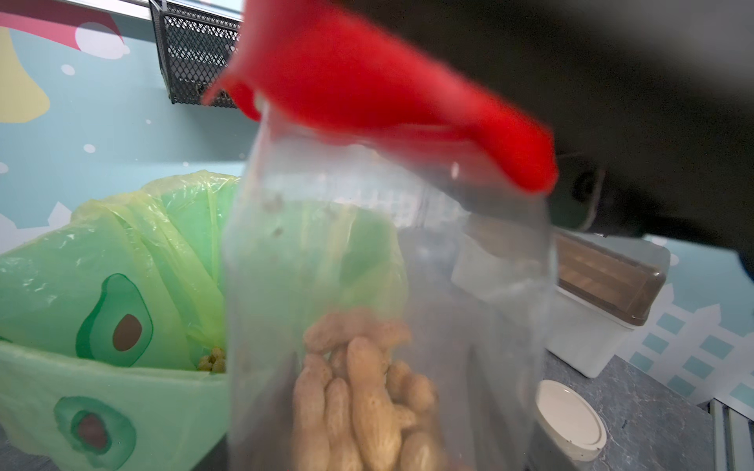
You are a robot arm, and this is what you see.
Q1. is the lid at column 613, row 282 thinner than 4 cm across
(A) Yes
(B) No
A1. B

